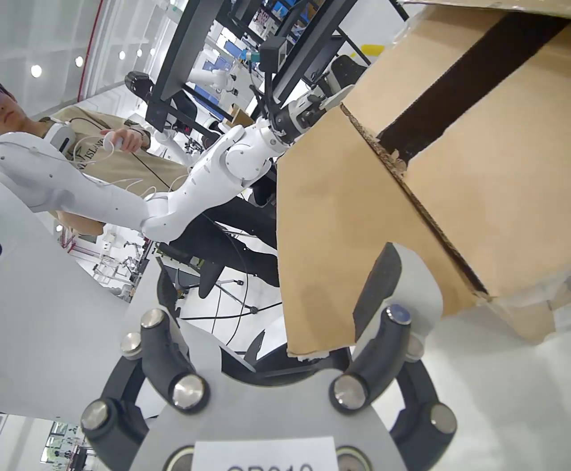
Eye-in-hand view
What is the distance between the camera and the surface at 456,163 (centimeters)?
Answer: 13.4
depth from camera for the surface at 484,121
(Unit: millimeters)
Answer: 128
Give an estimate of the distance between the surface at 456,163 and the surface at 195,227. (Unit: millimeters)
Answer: 936
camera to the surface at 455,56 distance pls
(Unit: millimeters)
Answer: 175
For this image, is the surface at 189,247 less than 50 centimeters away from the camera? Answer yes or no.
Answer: No
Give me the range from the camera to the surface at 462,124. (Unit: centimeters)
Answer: 13.8
